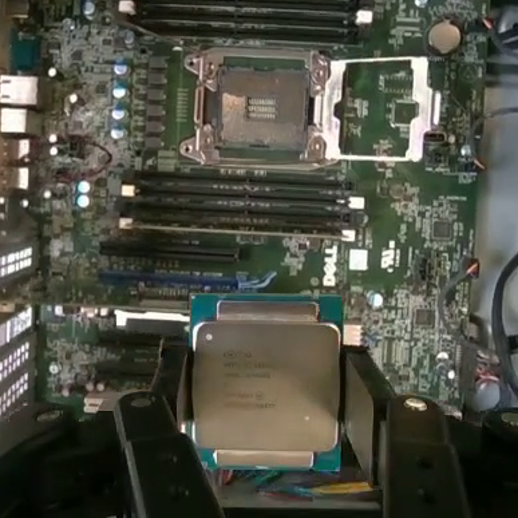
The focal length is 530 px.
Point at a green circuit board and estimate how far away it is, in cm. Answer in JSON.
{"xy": [406, 237], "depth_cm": 34.7}
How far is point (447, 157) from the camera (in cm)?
34.4
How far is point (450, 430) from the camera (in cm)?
11.3
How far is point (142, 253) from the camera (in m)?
0.342
